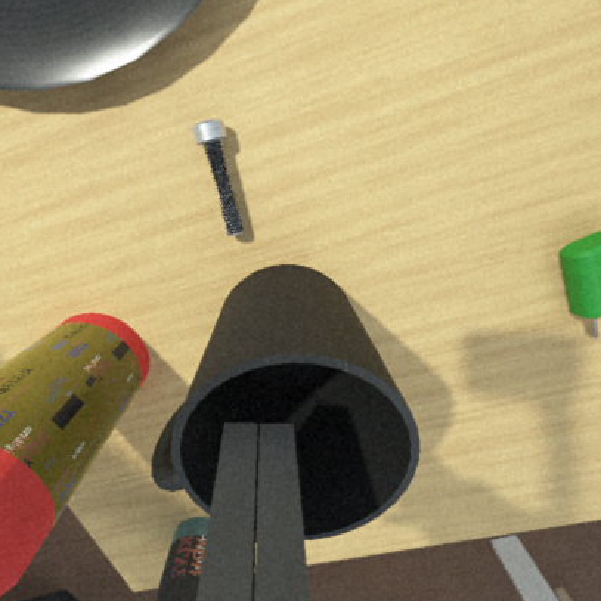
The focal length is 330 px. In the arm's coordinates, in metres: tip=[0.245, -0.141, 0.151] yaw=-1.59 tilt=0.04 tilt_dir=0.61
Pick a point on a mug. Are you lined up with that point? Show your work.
Mug: at (321, 402)
Spot straight below the gripper: (266, 331)
Error right in the picture ≈ 0.033 m
Error up in the picture ≈ -0.034 m
Picture right, in the arm's axes = (cos(yaw), sin(yaw)) = (cos(-1.59), sin(-1.59)) = (-0.019, -1.000)
Picture up, in the arm's axes = (-sin(yaw), cos(yaw)) = (1.000, -0.019)
Move = error right * picture right + error up * picture up = 0.033 * (-0.019, -1.000) + (-0.034) * (1.000, -0.019) = (-0.035, -0.032) m
Goal = tip + move = (0.245, -0.141) + (-0.035, -0.032) = (0.210, -0.173) m
Distance to move = sqrt((-0.035)^2 + (-0.032)^2) = 0.047 m
Lined up (within 0.02 m)? 0.047 >= 0.02, so no
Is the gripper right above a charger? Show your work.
Charger: at (598, 278)
Spot straight below the gripper: (266, 331)
Error right in the picture ≈ 0.169 m
Error up in the picture ≈ 0.038 m
Picture right, in the arm's axes = (cos(yaw), sin(yaw)) = (cos(-1.59), sin(-1.59)) = (-0.019, -1.000)
Picture up, in the arm's axes = (-sin(yaw), cos(yaw)) = (1.000, -0.019)
Move = error right * picture right + error up * picture up = 0.169 * (-0.019, -1.000) + 0.038 * (1.000, -0.019) = (0.035, -0.170) m
Goal = tip + move = (0.245, -0.141) + (0.035, -0.170) = (0.280, -0.311) m
Distance to move = sqrt(0.035^2 + (-0.170)^2) = 0.174 m
Lined up (within 0.02 m)? 0.174 >= 0.02, so no
